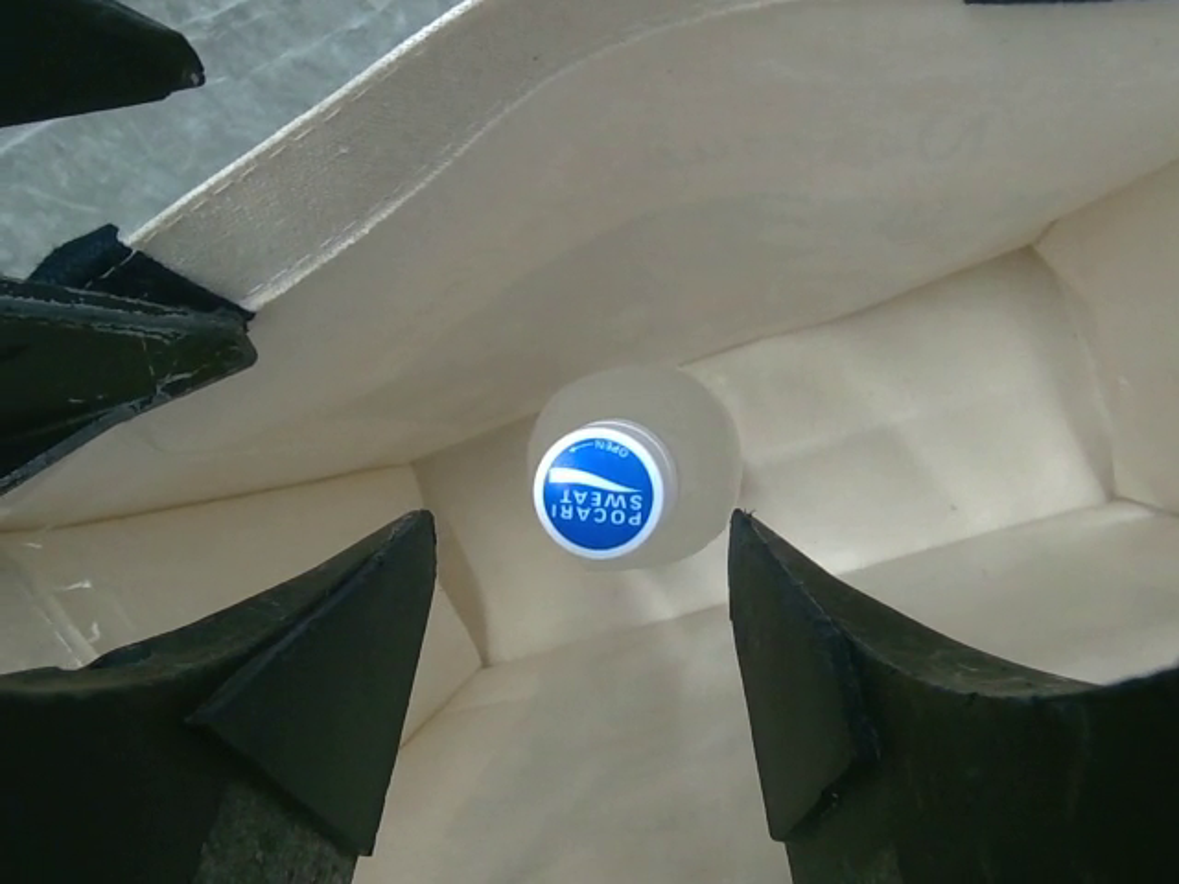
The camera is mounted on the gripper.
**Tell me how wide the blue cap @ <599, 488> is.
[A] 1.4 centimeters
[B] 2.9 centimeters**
B

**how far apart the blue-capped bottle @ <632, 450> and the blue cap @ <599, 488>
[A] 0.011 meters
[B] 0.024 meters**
A

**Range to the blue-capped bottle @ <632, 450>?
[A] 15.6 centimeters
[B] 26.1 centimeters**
A

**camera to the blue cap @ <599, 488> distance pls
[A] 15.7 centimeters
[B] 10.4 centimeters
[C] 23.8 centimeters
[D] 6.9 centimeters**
A

